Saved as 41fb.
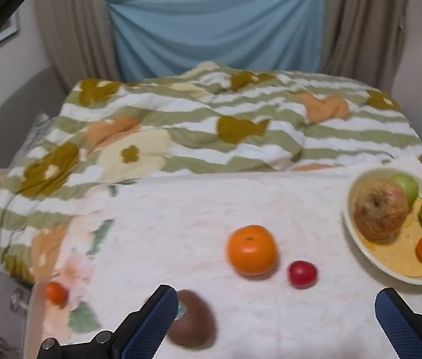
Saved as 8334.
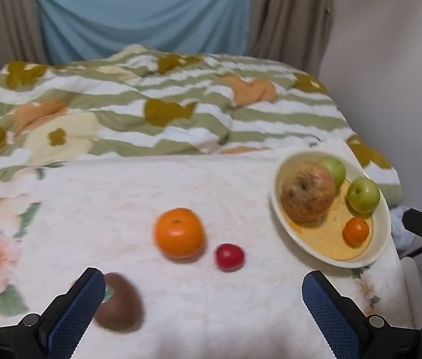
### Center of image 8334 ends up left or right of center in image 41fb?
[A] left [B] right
[B] right

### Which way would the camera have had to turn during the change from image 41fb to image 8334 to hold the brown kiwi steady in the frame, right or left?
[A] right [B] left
[B] left

